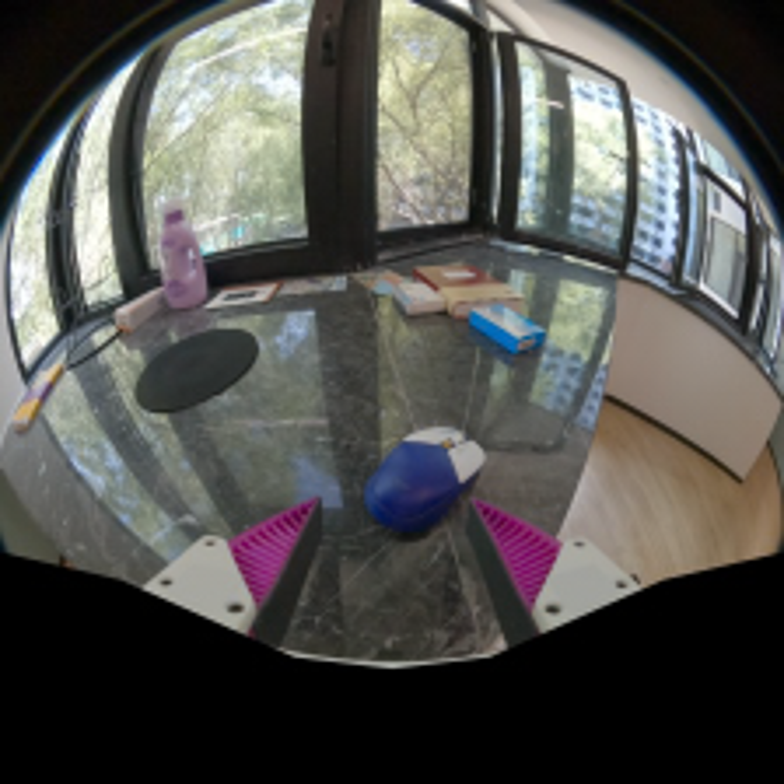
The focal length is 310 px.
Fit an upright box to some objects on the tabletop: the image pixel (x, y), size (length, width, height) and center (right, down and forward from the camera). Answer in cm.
1. blue and white mouse: [425, 470]; [10.1, 5.6, 4.0]; [2.8, 6.6, 22.9] cm

